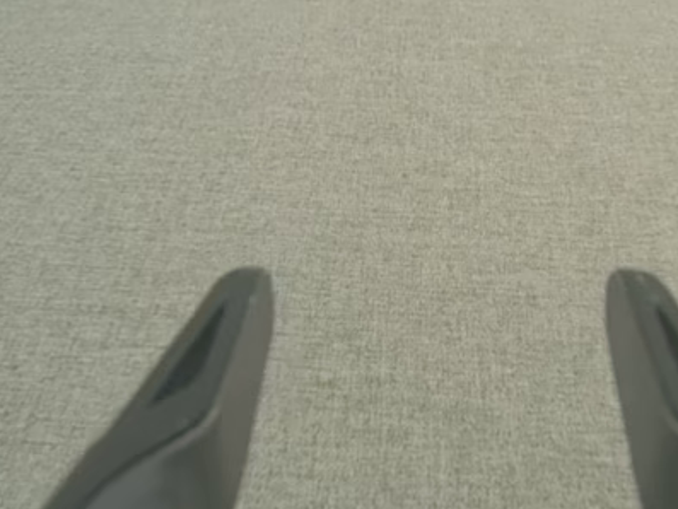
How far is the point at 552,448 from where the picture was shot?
7.46 inches

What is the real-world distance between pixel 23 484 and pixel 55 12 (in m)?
0.24

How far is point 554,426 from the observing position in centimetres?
19.4

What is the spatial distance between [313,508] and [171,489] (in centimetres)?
10.6

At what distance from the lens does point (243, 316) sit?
0.10 meters

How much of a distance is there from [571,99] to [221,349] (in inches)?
9.38

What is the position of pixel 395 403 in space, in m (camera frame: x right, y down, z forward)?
(0.014, 0.035, 0.200)

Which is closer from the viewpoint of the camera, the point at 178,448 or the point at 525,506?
the point at 178,448

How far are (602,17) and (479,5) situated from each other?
0.06 meters

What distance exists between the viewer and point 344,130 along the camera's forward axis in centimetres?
28.6

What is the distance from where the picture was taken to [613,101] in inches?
11.74

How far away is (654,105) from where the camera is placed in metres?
0.30

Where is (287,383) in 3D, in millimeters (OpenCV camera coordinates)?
(-12, 31, 206)

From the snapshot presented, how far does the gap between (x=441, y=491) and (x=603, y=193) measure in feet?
0.39

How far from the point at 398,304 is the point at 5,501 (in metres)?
0.10

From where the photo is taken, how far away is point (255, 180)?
0.873 feet

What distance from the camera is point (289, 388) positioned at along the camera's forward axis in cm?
20.5

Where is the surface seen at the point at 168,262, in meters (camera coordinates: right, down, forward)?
(-0.047, 0.001, 0.238)

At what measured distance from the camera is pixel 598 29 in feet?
1.15
